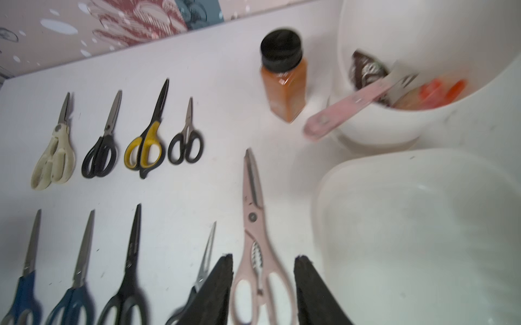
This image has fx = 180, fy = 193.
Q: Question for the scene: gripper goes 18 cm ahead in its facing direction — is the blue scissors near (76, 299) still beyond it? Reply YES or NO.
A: NO
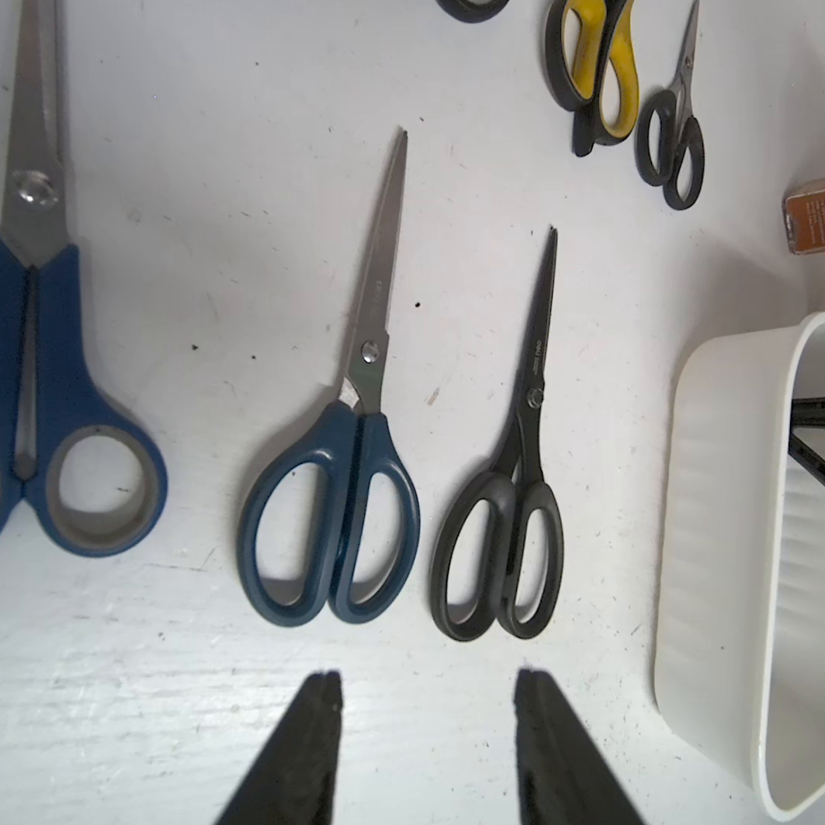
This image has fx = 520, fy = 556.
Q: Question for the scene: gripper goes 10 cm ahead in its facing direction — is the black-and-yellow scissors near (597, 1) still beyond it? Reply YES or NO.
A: YES
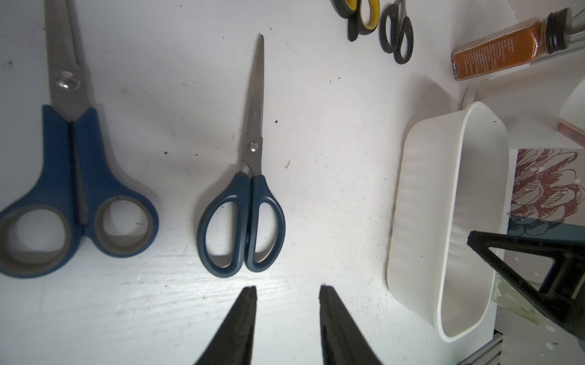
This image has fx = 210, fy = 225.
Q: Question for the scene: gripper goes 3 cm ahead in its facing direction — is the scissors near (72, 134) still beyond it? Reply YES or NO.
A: YES
